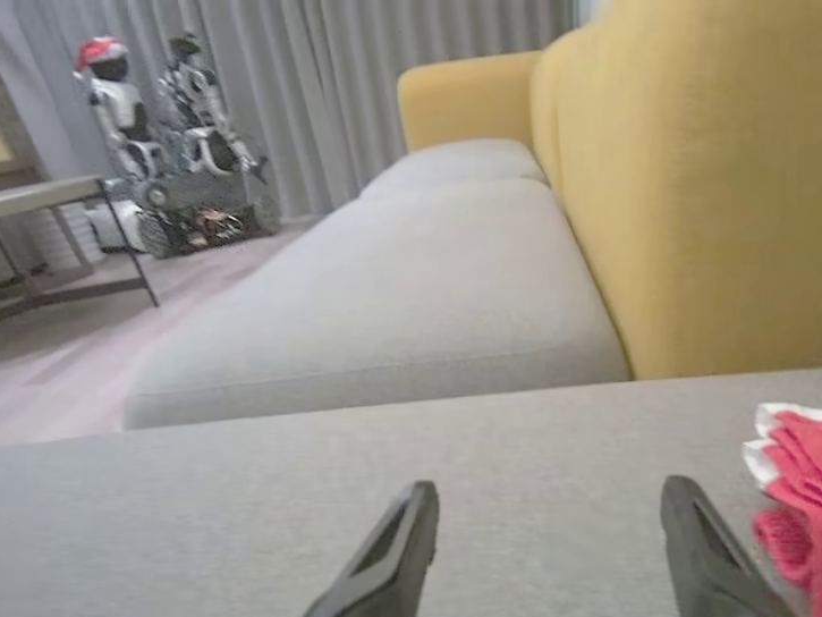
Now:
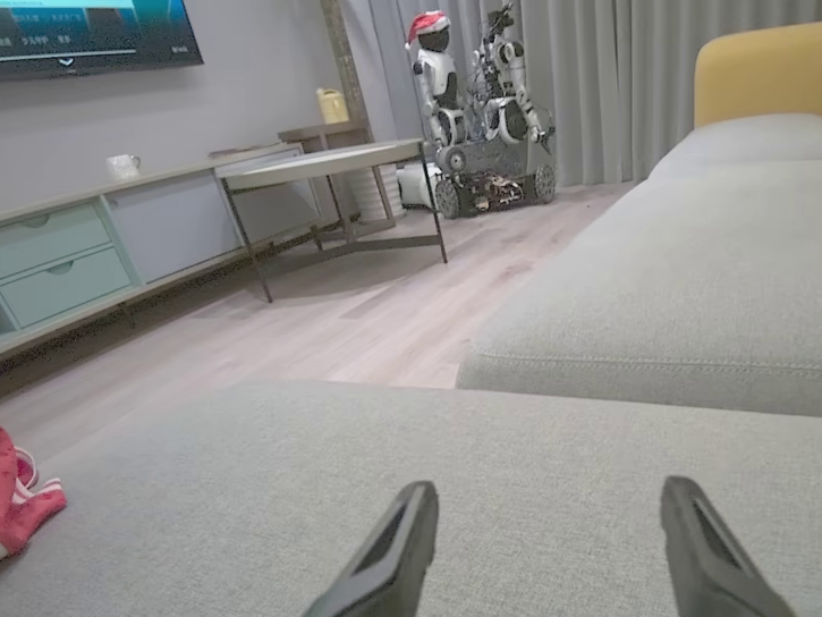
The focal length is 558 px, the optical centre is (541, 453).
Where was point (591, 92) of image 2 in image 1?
[301, 121]
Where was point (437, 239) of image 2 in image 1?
[140, 283]
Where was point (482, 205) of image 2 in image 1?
[198, 242]
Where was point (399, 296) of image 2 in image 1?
[100, 350]
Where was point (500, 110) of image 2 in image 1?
[201, 141]
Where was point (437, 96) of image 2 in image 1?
[123, 128]
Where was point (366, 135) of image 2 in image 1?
[37, 174]
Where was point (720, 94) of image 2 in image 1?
[426, 122]
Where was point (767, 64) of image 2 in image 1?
[461, 93]
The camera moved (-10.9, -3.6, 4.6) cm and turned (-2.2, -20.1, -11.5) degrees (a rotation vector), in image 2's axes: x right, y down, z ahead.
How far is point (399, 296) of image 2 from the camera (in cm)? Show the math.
Match in image 1: (100, 350)
Lens distortion: too large to triangulate
Depth: about 204.5 cm
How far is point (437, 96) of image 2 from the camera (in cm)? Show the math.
Match in image 1: (123, 128)
Lens distortion: too large to triangulate
Depth: about 328.1 cm
